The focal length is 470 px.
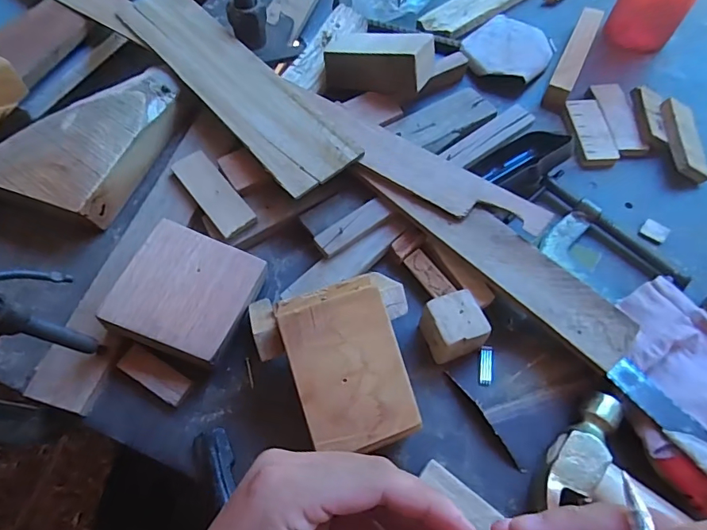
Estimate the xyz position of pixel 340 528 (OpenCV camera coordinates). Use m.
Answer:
(-0.007, 0.132, 0.234)

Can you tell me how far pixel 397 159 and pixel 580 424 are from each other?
0.245m

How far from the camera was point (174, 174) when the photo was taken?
42.0 cm

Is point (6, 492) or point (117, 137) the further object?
point (6, 492)

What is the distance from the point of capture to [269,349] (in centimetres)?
30.6

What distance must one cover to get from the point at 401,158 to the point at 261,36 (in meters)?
0.211

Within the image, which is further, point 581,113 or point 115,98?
point 581,113

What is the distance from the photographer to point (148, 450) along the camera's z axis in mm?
329

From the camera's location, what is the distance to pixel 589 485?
0.980 ft

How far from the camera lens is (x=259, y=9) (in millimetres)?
461

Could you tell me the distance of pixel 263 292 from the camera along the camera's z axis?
1.261 feet

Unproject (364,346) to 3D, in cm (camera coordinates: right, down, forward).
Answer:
(0.7, 5.3, 30.6)

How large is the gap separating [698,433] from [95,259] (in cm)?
46.3

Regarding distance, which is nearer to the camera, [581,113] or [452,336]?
[452,336]

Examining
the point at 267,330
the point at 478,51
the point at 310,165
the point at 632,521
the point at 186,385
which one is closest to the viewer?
the point at 632,521

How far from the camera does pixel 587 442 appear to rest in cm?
31.1

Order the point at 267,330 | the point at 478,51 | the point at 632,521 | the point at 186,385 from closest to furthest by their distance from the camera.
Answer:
1. the point at 632,521
2. the point at 267,330
3. the point at 186,385
4. the point at 478,51

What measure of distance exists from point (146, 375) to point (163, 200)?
0.514ft

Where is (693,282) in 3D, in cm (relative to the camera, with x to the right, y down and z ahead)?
(28.7, 1.5, 40.2)

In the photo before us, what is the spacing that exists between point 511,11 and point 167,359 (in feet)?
1.757

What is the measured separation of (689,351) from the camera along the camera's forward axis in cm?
35.5

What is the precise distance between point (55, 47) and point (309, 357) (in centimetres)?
43.9

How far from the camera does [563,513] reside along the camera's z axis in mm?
184
